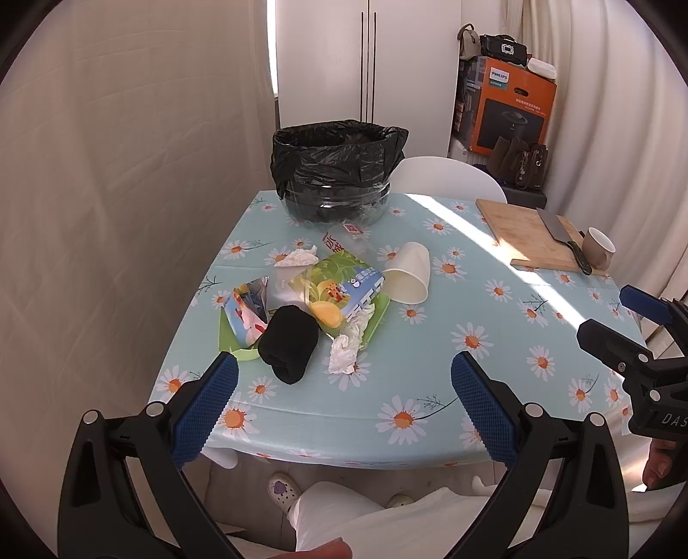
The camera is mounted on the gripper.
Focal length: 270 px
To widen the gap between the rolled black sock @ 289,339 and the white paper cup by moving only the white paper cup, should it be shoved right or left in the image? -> Right.
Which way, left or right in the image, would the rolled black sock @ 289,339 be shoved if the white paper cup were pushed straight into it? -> Left.
